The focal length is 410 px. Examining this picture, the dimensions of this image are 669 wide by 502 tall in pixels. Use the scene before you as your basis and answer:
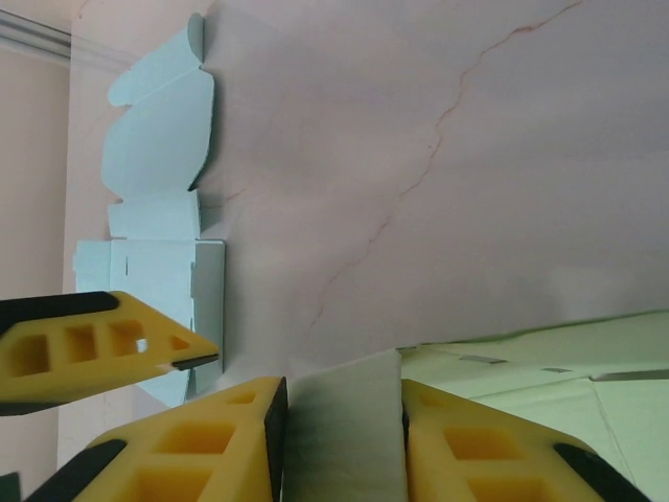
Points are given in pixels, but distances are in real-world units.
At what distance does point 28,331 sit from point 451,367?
155 millimetres

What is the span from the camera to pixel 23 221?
0.616 metres

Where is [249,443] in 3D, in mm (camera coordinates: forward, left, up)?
(63, 13, -30)

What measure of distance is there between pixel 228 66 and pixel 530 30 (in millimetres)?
218

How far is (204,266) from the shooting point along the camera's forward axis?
29.7 cm

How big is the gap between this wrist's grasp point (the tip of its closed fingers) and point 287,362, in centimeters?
16.0

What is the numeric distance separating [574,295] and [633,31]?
8.8 centimetres

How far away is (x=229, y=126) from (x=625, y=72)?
24.0 cm

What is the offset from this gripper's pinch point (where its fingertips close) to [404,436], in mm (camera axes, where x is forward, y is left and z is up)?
(-21, -11, 0)

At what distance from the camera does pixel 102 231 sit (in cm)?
48.6

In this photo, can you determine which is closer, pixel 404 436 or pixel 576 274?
pixel 404 436

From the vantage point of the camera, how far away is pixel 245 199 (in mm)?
282

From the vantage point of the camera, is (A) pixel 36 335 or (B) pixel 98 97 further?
(B) pixel 98 97

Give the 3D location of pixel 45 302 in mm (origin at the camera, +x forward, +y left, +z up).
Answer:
(120, 84, -15)

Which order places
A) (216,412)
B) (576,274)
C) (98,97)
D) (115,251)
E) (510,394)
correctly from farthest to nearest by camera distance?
(98,97), (115,251), (510,394), (576,274), (216,412)

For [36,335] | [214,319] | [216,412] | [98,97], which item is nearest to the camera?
[216,412]

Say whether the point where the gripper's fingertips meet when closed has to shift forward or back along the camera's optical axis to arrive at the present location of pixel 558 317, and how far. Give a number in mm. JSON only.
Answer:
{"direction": "forward", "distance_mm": 52}

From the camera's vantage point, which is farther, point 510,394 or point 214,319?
point 214,319

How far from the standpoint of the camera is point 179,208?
345 mm

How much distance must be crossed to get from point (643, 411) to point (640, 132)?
3.56 inches

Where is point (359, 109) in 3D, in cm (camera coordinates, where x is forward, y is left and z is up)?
(21.3, -1.4, 7.3)

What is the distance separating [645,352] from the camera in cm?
13.5

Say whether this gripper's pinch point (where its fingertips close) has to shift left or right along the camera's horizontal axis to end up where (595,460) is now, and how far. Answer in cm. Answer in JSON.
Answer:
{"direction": "right", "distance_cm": 3.7}

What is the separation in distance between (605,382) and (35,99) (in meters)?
0.782

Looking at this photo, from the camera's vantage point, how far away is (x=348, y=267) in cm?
21.6

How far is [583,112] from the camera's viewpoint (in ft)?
0.463

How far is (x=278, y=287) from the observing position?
25.6 centimetres
